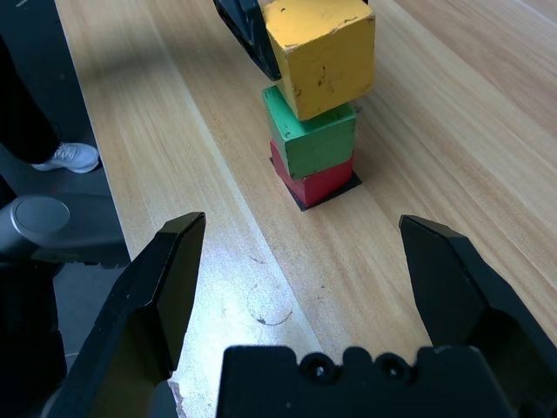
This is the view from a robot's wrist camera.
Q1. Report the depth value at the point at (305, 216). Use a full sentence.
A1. From the viewpoint of this photo, the point at (305, 216) is 238 millimeters away.

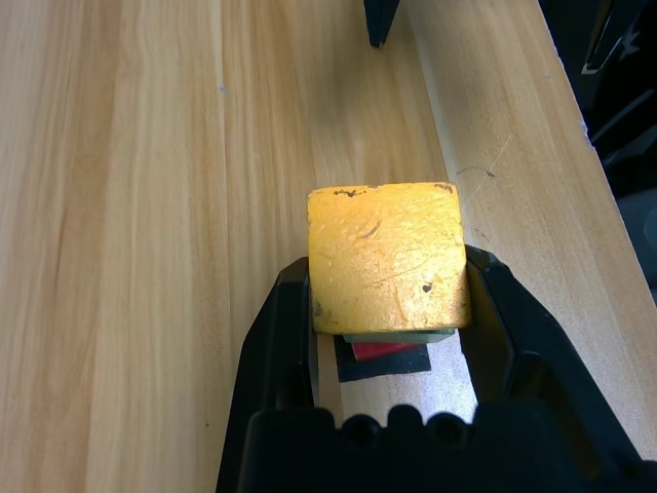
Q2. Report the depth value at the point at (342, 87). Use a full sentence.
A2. From the viewpoint of this photo, the point at (342, 87) is 279 millimeters away.

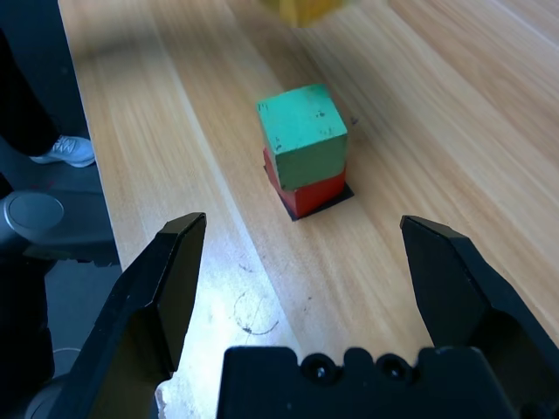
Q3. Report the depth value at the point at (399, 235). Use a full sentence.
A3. From the viewpoint of this photo, the point at (399, 235) is 230 millimeters away.

